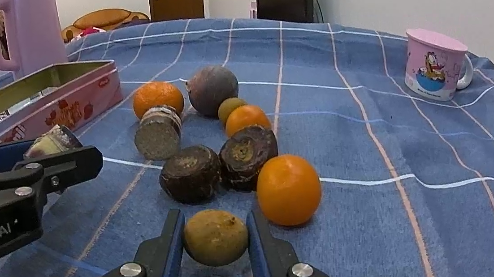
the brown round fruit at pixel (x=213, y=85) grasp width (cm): 4.7
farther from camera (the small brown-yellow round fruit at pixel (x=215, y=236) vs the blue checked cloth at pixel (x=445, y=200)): blue checked cloth
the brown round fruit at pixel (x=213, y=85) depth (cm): 23.9
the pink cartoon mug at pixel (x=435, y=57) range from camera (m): 0.259
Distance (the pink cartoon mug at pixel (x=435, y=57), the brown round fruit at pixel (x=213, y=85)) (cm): 29.8
